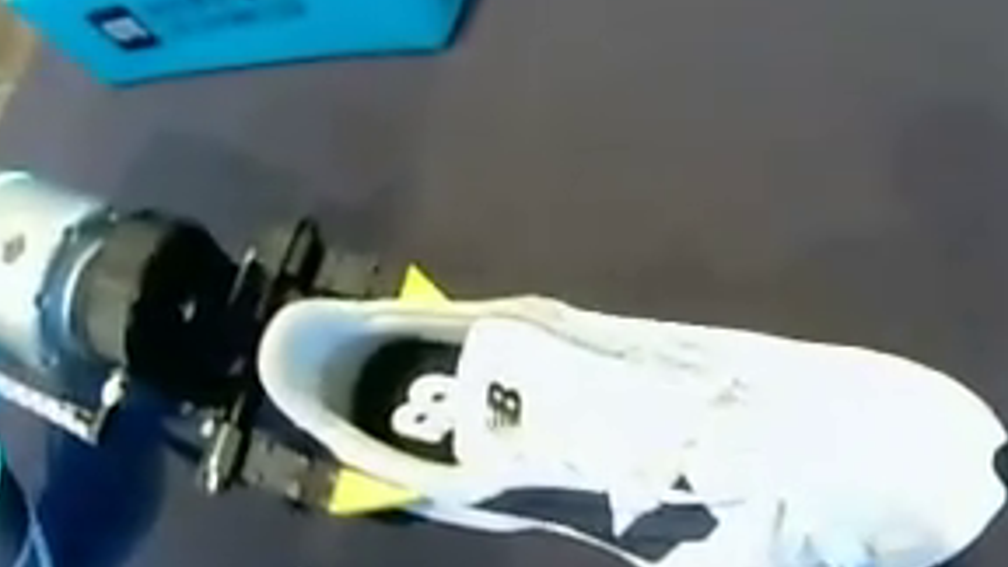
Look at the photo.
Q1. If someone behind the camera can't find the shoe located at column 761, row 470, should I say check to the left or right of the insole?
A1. Right

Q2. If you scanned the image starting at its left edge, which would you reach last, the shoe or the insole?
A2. The shoe

